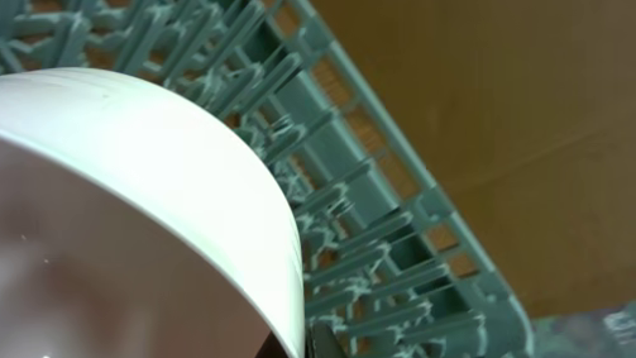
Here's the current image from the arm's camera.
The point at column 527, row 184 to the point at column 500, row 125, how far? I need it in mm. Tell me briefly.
Around 77 mm, point to point.
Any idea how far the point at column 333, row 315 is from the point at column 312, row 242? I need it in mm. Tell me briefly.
Somewhere around 61 mm.
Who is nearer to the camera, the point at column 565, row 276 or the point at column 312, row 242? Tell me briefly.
The point at column 312, row 242, it seems.
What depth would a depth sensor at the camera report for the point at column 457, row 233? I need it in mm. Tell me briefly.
Looks like 370 mm.
